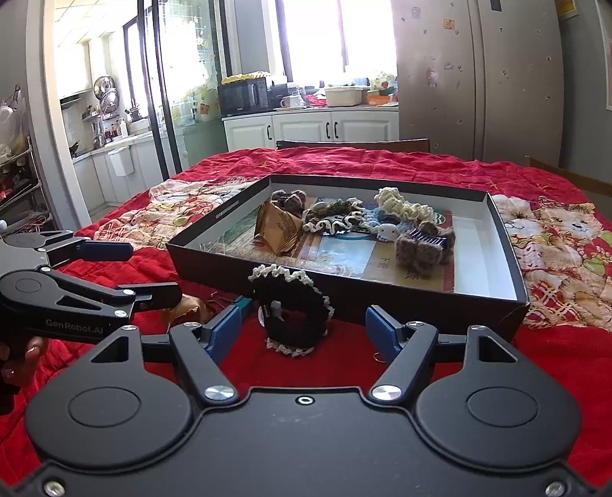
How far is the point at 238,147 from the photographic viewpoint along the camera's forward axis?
2.137m

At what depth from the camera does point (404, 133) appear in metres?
1.291

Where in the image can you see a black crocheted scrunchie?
[293, 310]

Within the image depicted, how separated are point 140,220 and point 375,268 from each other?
0.398m

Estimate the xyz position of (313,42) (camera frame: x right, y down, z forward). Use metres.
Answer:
(0.076, -1.616, 1.920)

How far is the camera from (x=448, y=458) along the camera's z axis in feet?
0.109

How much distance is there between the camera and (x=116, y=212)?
0.468m

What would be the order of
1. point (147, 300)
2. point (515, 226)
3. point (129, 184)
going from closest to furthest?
point (147, 300)
point (515, 226)
point (129, 184)

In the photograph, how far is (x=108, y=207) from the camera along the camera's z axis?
3.045m

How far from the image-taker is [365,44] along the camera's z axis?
1.770 meters

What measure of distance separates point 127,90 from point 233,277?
4.028 metres

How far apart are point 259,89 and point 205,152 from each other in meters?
0.659

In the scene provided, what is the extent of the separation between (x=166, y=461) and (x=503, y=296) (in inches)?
9.40

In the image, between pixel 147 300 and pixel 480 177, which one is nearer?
pixel 147 300

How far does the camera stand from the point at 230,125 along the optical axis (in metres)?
2.053

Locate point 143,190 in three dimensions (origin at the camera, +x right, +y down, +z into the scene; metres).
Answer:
(-1.649, -0.517, 2.580)

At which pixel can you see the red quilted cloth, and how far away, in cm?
(383, 168), 49.8 cm

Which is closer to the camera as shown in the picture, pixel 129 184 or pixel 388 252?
pixel 388 252

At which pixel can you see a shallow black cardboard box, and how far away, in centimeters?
[421, 298], 16.9 centimeters

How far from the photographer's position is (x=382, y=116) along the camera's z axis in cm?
160.9
